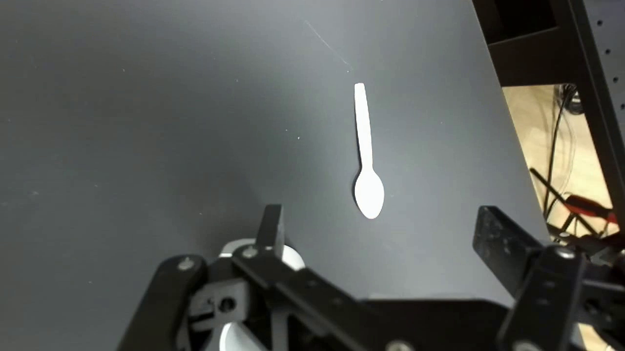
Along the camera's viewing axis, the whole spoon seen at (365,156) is 39.0 cm out.
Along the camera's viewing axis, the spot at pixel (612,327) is 11.3 cm out.
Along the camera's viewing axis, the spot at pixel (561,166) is 125.4 cm out.
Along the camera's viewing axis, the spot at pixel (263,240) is 12.8 cm out.
